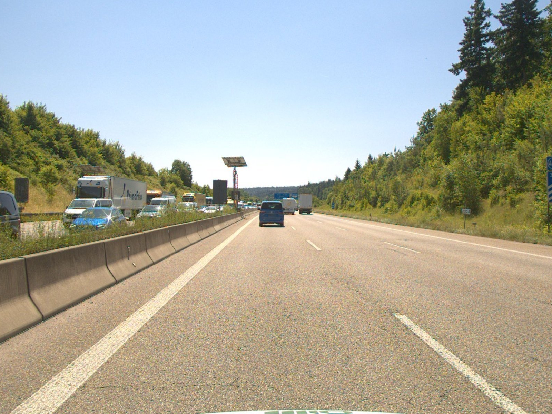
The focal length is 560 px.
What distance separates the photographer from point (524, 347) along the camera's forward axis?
6.12m

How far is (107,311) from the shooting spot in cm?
796

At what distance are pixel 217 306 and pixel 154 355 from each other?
270 cm

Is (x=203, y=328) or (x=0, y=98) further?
(x=0, y=98)

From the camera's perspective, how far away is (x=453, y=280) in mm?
11677

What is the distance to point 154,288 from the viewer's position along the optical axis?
10050 millimetres

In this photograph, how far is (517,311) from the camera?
8277 mm

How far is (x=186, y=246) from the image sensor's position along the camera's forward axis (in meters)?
19.7

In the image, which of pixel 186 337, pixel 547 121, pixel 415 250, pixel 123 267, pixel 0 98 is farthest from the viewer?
pixel 0 98

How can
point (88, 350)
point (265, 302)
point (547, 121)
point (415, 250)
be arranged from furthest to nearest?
point (547, 121) → point (415, 250) → point (265, 302) → point (88, 350)

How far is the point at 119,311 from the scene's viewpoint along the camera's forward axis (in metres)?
7.88

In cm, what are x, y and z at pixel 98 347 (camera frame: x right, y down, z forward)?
(-186, 141, 586)

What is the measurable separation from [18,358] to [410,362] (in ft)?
12.7

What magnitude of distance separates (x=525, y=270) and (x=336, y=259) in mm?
4981

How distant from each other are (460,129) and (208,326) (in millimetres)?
75080

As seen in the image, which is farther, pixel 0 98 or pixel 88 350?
pixel 0 98

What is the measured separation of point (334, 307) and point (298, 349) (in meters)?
2.51

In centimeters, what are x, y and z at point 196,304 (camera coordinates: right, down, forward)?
(-121, 142, 852)

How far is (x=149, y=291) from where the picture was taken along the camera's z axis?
9810 millimetres

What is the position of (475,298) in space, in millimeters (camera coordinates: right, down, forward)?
(3342, 1467, 9302)

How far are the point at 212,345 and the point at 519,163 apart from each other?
4545cm

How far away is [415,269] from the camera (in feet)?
44.5
